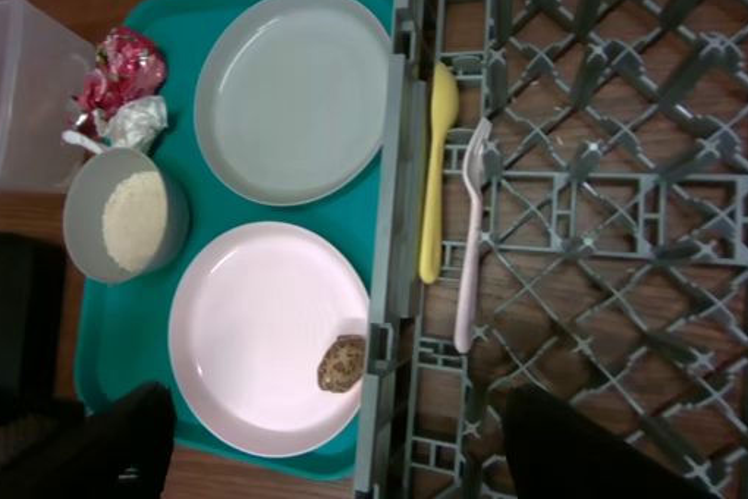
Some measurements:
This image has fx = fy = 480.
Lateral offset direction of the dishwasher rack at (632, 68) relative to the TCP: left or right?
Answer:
Right.
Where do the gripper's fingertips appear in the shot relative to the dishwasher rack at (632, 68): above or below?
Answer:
Below.
